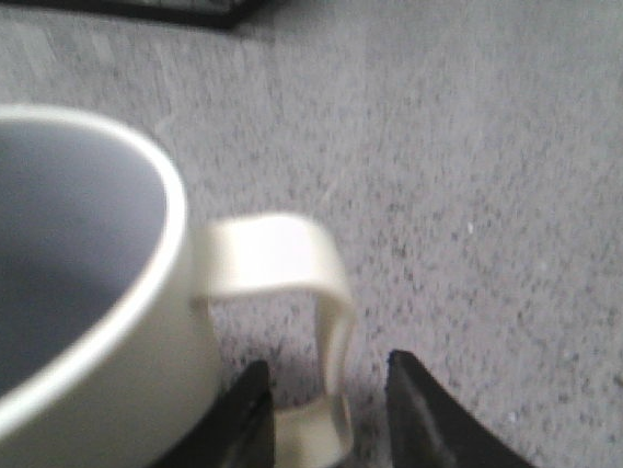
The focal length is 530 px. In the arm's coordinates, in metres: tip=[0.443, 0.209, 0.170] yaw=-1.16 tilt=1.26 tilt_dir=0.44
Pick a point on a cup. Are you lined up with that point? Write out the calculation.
Cup: at (100, 362)
Spot straight below the gripper: (335, 403)
Error right in the image ≈ -0.018 m
Error up in the image ≈ -0.036 m, ignoring height (the point only appears above the landing spot because of the viewpoint)
Image right, in the arm's axes = (cos(yaw), sin(yaw)) = (cos(-1.16), sin(-1.16)) = (0.399, -0.917)
Image up, in the arm's axes = (-sin(yaw), cos(yaw)) = (0.917, 0.399)
Move = error right × image right + error up × image up = -0.018 × (0.399, -0.917) + (-0.036) × (0.917, 0.399) = (-0.040, 0.002) m
Goal = tip + move = (0.443, 0.209) + (-0.040, 0.002) = (0.403, 0.211) m
Distance to move = √((-0.040)² + 0.002²) = 0.040 m
Lined up (within 0.02 m)? 0.040 ≥ 0.02, so no
